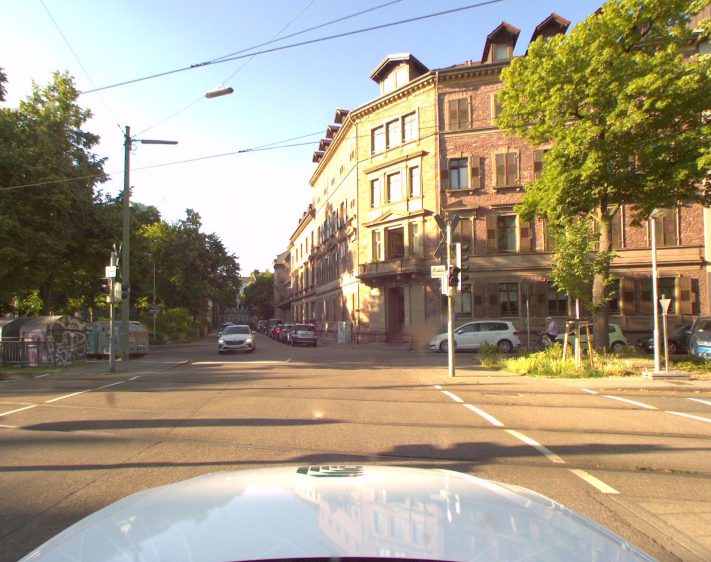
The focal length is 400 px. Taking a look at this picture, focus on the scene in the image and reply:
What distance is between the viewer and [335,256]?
117 feet

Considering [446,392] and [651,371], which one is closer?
[446,392]

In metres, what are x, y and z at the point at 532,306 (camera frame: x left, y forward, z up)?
(-10.24, 24.40, -1.52)

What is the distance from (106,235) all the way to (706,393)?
24.0m

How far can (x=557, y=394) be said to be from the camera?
826 centimetres

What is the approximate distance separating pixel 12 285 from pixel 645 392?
2797 centimetres

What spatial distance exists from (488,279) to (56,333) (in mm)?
21884

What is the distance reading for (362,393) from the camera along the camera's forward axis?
8.31 meters

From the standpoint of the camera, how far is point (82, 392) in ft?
27.8

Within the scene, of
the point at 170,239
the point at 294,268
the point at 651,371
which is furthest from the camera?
the point at 294,268

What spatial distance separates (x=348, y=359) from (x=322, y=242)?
25320mm

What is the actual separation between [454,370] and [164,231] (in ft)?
129

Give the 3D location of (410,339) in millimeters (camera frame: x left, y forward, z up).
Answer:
(-3456, 26005, -3773)

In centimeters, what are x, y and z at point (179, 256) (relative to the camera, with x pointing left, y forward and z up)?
(1785, 3969, 244)

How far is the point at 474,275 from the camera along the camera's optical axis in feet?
81.7

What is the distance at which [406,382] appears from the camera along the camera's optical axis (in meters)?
9.97

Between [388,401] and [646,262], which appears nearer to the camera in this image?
[388,401]

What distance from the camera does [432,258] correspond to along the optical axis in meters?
25.7

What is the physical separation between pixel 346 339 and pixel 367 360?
14.4m

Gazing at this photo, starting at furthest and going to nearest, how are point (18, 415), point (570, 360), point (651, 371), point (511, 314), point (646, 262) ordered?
point (511, 314), point (646, 262), point (570, 360), point (651, 371), point (18, 415)

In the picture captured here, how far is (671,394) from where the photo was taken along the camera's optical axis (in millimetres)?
8373

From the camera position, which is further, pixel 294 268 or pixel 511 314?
pixel 294 268

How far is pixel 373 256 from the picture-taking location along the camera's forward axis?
28.9 meters
